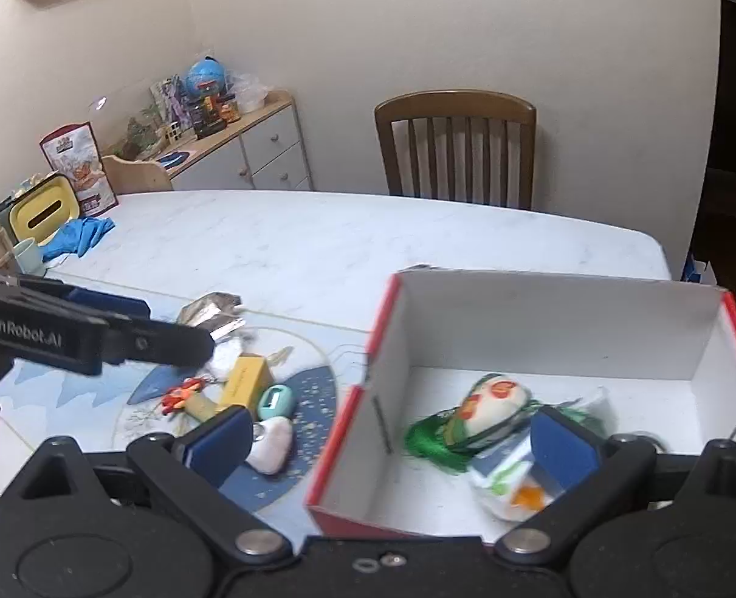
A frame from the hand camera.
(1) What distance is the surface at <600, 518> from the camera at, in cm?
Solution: ~6.1 cm
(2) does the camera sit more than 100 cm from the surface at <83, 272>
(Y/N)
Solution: N
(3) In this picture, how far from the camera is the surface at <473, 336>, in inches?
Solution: ~15.2 in
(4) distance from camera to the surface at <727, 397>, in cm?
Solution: ~25.8 cm
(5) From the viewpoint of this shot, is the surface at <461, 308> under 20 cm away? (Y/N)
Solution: N
